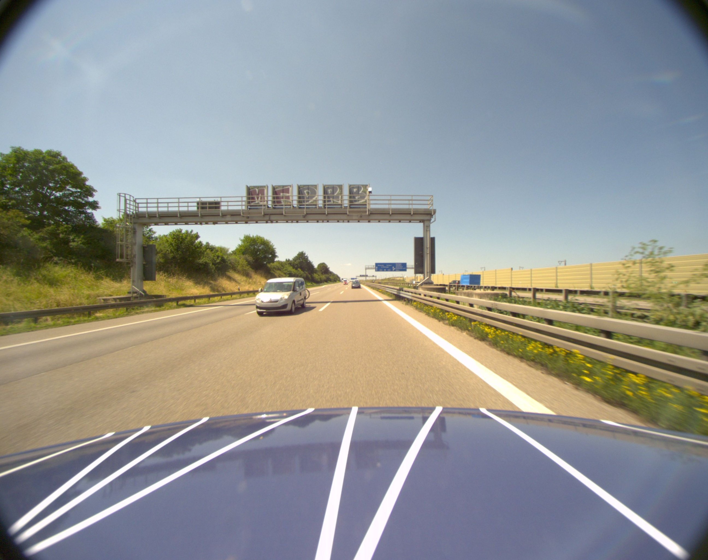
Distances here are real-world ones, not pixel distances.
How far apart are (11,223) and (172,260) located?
1282 cm

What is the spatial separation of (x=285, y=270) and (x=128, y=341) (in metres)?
64.4

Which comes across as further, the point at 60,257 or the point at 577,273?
the point at 577,273

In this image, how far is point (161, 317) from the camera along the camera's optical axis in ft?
44.3

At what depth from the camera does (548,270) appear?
36.1 metres

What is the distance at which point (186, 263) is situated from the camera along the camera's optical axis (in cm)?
2983

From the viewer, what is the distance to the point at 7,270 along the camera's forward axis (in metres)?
14.4

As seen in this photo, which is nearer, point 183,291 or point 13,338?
point 13,338

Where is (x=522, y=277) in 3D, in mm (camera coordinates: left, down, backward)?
(-28073, -845, -41831)

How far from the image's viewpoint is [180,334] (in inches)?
333

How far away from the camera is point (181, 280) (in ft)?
88.6

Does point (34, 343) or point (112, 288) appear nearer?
point (34, 343)

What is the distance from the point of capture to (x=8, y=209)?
700 inches

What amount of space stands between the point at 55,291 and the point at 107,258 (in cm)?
701

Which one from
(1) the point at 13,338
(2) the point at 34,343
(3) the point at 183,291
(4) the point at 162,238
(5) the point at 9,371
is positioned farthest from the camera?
(4) the point at 162,238

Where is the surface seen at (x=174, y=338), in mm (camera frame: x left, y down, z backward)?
(5794, 1779, -7976)

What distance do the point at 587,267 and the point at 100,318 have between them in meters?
44.6

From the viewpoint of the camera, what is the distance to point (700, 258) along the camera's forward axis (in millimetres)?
20054

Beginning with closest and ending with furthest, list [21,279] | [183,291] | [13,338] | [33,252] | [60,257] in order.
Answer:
[13,338]
[21,279]
[33,252]
[60,257]
[183,291]

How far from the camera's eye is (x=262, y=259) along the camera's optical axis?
5438 centimetres

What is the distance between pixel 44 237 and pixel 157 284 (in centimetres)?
742

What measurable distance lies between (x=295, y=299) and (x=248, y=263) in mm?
43078

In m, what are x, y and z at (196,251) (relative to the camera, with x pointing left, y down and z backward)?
(18.86, -3.70, -29.52)
